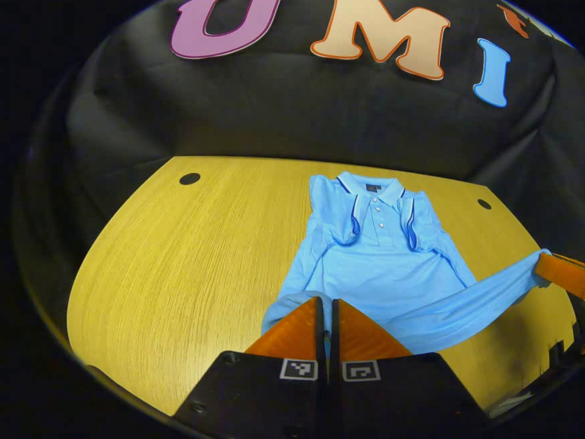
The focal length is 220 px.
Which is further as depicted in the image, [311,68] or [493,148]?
[493,148]

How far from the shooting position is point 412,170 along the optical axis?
1.804 feet

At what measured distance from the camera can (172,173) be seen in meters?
0.513

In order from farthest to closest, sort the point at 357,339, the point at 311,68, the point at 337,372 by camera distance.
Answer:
the point at 311,68, the point at 357,339, the point at 337,372

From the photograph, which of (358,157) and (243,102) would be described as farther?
(358,157)

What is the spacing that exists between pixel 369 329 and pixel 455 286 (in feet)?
0.865

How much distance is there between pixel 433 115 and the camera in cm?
40.1

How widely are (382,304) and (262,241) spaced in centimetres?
20.9

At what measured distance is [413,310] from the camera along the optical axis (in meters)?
0.225

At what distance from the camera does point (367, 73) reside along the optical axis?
0.352 m

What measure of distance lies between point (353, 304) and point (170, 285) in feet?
0.846

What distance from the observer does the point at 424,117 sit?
412 mm

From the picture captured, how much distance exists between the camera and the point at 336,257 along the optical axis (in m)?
0.307

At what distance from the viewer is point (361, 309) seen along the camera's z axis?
240mm

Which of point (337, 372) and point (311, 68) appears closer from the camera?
point (337, 372)

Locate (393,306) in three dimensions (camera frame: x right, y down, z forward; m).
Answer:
(0.129, 0.134, 0.239)

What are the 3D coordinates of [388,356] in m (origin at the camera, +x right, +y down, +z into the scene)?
(0.039, 0.070, 0.070)

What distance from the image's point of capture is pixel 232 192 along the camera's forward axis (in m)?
0.445

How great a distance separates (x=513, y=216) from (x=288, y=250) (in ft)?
2.262

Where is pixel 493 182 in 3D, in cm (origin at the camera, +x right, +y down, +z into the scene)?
(74.8, -16.1, 53.0)

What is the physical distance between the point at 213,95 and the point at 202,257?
41.5 cm

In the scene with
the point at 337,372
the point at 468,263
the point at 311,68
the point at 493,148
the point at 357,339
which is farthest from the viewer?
the point at 493,148

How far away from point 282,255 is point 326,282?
0.081 meters
